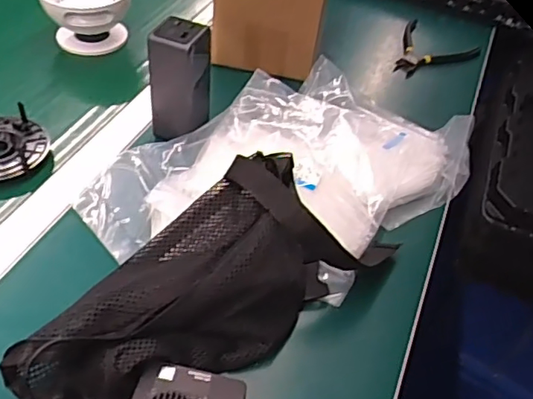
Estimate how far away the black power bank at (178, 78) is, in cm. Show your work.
Opposite edges: (172, 16), (172, 138)
Actual size parallel to the image plane: about 13.0 cm
Apparent size = 138 - 16 = 122 px
Focal length: about 570 px
Distance from the camera = focal length * actual size / apparent size = 570 * 13.0 / 122 = 60.7 cm
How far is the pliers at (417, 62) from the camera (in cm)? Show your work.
Opposite edges: (405, 26), (477, 56)
Actual size parallel to the image plane: about 10.9 cm
Apparent size = sqrt((477 - 405)^2 + (56 - 26)^2) = 78 px
Distance from the camera = focal length * actual size / apparent size = 570 * 10.9 / 78 = 79.7 cm
